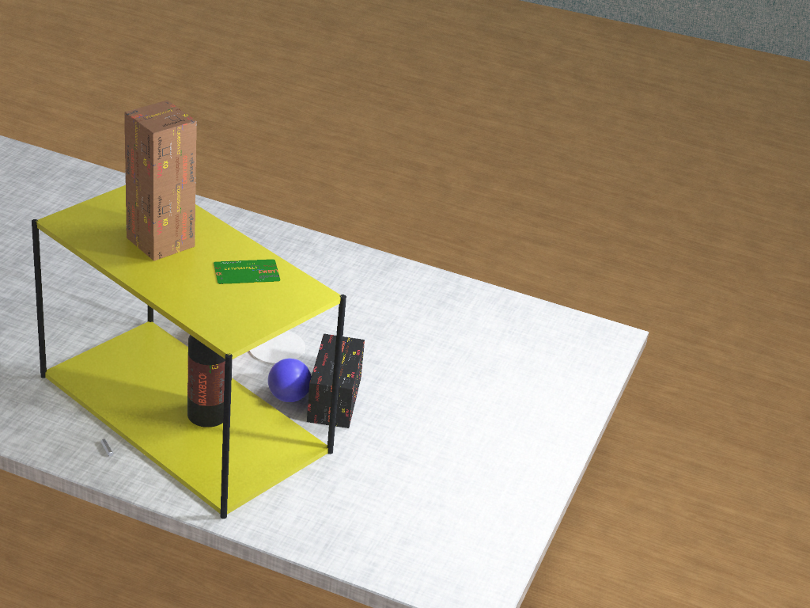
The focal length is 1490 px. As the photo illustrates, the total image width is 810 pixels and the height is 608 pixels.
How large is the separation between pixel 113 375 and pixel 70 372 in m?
0.07

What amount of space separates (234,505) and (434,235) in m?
2.16

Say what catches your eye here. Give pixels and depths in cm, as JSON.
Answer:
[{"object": "card", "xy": [246, 271], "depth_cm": 205.0}, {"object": "coaster", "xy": [280, 348], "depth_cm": 237.1}]

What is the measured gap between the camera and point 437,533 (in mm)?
2065

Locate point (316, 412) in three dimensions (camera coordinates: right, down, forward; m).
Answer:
(-0.133, 0.162, 2.221)

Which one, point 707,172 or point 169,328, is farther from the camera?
point 707,172

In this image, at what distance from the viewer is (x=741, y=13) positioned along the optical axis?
17.450ft

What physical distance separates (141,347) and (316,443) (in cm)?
34.7

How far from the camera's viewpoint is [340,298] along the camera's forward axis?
202.3 cm

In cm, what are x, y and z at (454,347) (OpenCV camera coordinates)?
(8.1, 7.1, 242.3)

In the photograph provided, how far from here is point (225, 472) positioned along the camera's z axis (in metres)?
2.00

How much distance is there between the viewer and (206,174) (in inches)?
169.22

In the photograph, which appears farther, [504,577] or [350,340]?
[350,340]

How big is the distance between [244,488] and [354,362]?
0.28m

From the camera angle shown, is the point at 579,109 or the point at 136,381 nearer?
the point at 136,381

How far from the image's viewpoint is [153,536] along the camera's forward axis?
308.2 cm

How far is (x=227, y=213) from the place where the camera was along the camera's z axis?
2695 millimetres

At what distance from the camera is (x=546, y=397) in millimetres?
2338
